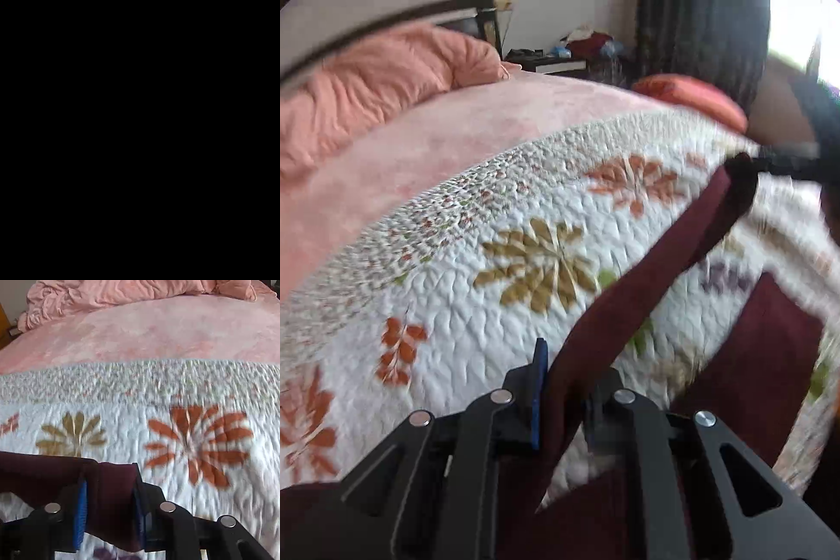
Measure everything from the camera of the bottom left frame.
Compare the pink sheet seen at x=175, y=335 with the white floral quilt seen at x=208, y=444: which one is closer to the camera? the white floral quilt
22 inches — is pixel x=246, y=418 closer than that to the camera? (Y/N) Y
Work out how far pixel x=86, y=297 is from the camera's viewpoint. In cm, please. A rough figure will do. 95 centimeters
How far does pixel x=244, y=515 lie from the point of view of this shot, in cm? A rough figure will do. 20 centimeters
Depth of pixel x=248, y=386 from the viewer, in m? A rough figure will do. 0.36 meters
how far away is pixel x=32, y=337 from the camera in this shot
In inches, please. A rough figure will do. 37 inches
